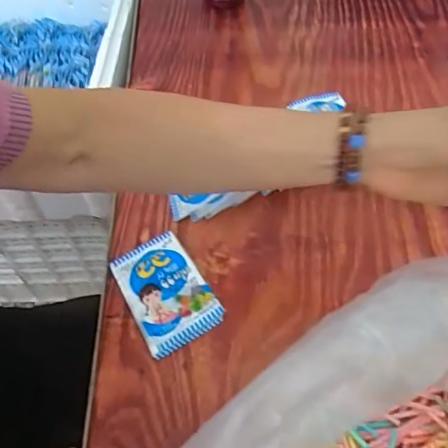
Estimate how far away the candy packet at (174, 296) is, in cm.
43.3
